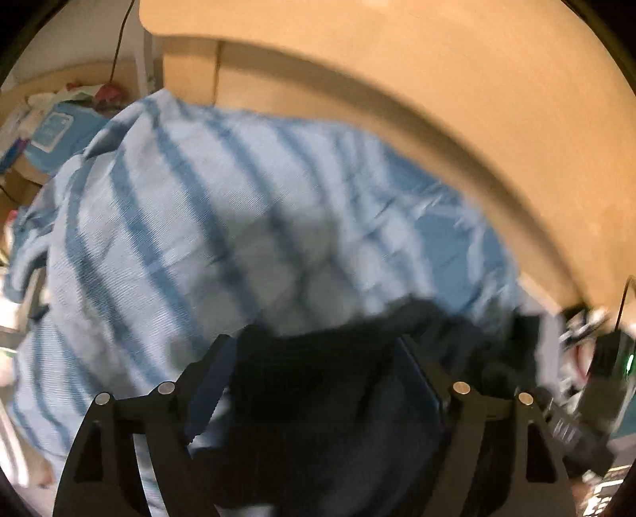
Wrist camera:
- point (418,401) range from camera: 8.1 cm
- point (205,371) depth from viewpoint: 8.1 cm
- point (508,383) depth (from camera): 14.1 cm
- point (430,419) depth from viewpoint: 6.9 cm
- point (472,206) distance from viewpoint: 25.3 cm
